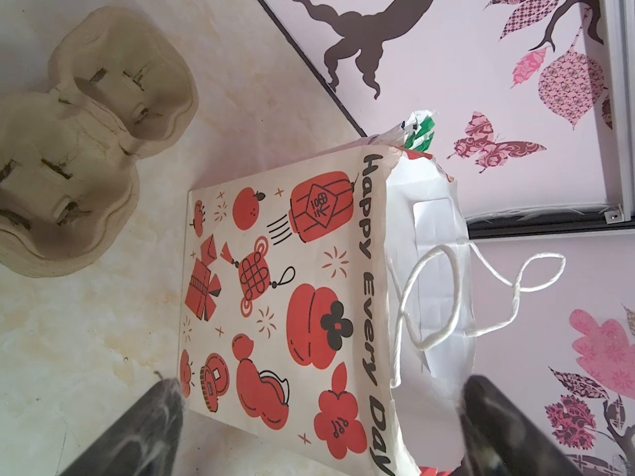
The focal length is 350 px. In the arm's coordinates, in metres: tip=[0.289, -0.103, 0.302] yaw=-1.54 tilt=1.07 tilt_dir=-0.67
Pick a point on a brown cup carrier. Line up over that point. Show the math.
Brown cup carrier: at (30, 184)
Spot straight below the gripper: (32, 339)
Gap right in the image ≈ -0.028 m
Gap up in the image ≈ 0.106 m
Image right, in the arm's axes = (cos(yaw), sin(yaw)) = (cos(-1.54), sin(-1.54)) = (0.031, -1.000)
Image up, in the arm's axes = (-sin(yaw), cos(yaw)) = (1.000, 0.031)
Move = gap right × image right + gap up × image up = -0.028 × (0.031, -1.000) + 0.106 × (1.000, 0.031) = (0.105, 0.031) m
New position = tip + move = (0.289, -0.103) + (0.105, 0.031) = (0.394, -0.072) m
Distance to move = √(0.105² + 0.031²) = 0.109 m
Already lined up (within 0.02 m)? 0.109 ≥ 0.02, so no
